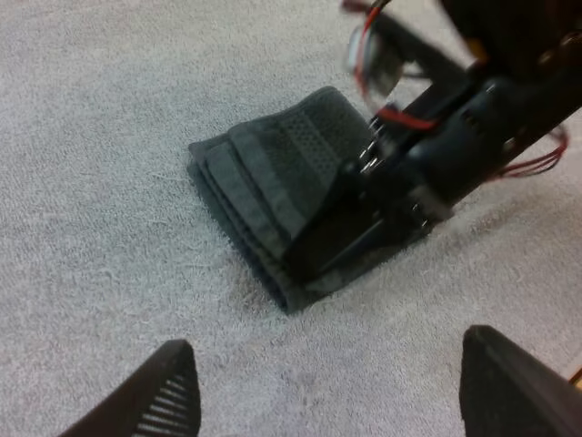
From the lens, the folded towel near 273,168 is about 15.1 in away.
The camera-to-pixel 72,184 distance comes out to 13.2 in.
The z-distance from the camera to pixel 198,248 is 13.5 in.
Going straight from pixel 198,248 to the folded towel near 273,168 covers 3.1 in.
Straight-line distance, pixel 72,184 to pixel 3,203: 1.5 in.
